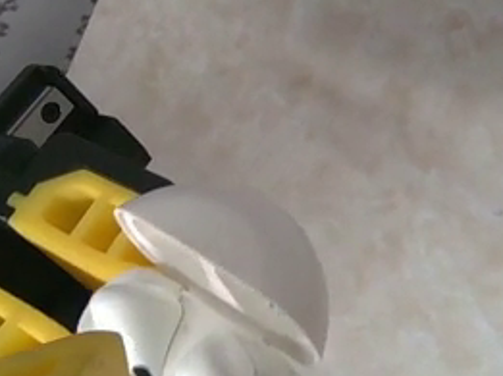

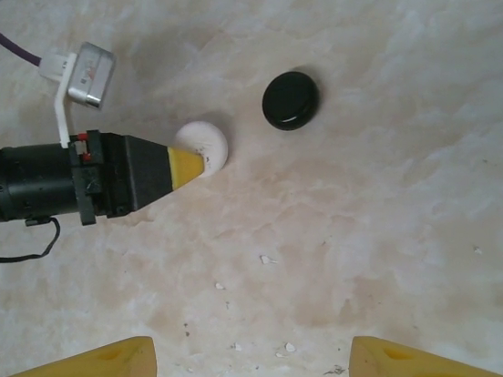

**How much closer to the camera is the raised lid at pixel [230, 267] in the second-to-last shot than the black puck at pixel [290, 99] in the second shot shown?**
17.2 cm

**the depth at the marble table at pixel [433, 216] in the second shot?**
Around 24.7 cm

